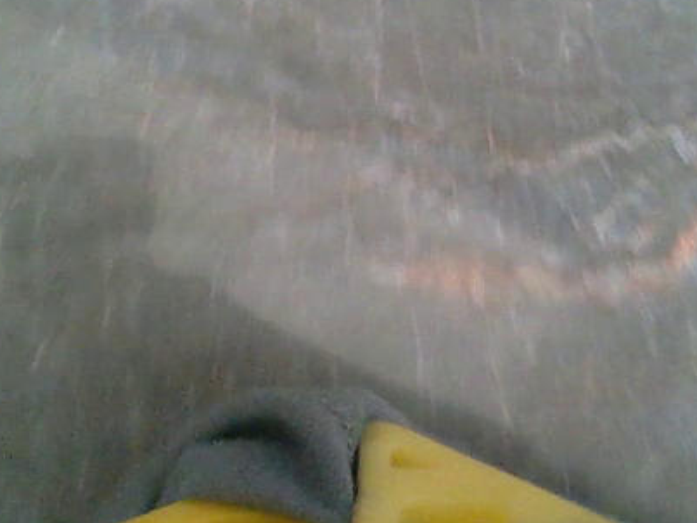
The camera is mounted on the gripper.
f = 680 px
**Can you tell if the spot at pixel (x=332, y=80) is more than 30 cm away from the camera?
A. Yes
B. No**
B

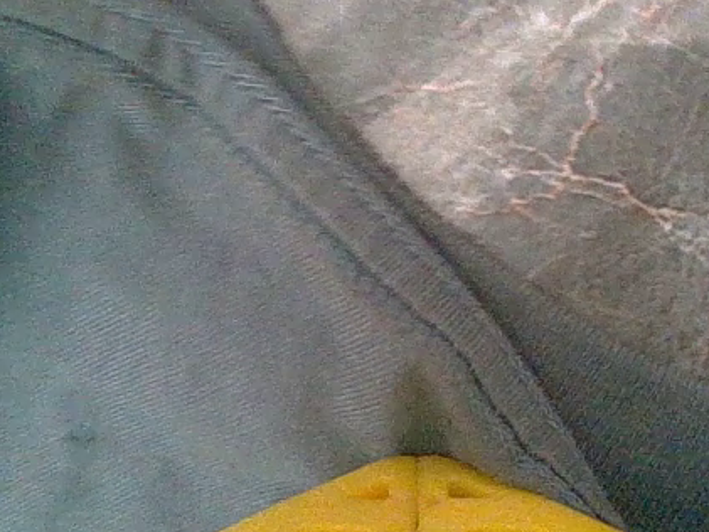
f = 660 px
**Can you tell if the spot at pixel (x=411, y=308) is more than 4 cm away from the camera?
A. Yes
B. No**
A

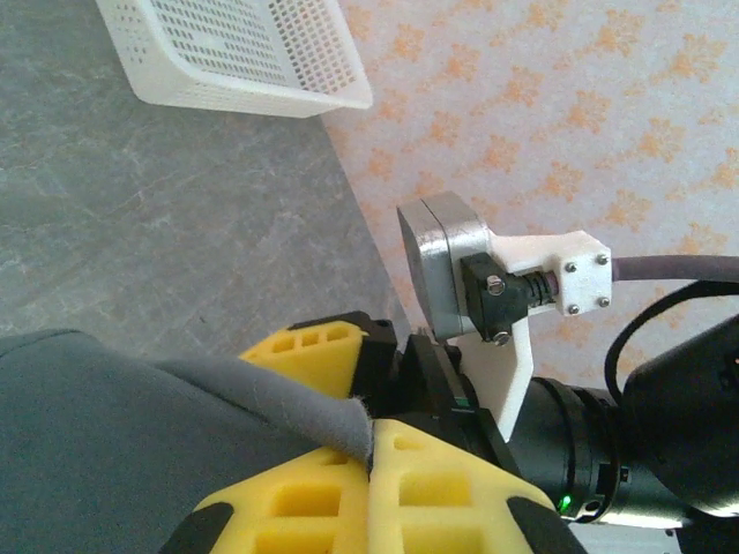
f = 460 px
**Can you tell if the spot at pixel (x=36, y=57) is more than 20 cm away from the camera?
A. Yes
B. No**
A

